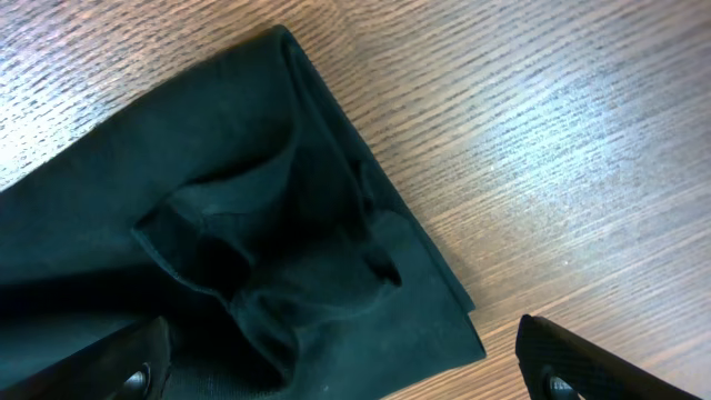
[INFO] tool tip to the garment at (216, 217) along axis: 0.045 m.
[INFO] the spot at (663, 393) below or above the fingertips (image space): Below.
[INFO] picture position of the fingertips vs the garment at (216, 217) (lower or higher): Lower.
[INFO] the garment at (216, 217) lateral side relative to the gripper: Left.
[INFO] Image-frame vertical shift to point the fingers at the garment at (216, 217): Up.
